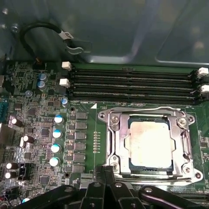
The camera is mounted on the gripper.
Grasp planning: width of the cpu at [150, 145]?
0.045 metres.

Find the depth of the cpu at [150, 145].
0.167 metres.

